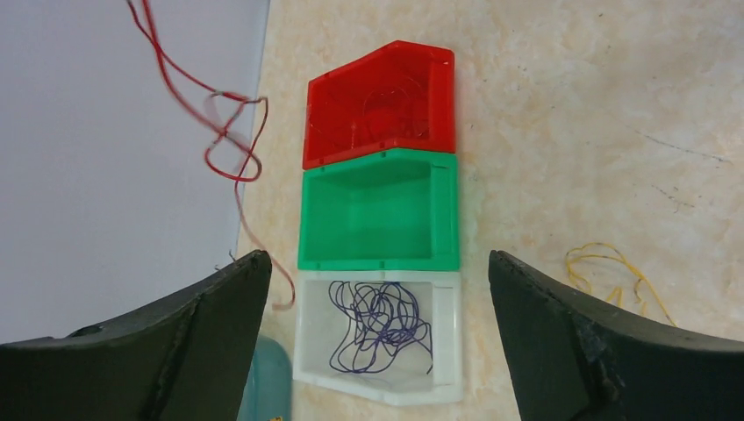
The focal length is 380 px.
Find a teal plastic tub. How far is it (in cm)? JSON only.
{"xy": [378, 224], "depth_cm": 47.7}
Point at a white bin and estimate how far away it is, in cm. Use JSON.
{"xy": [401, 386], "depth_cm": 36.1}
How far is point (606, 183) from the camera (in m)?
0.33
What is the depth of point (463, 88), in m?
0.43
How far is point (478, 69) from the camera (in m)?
0.43
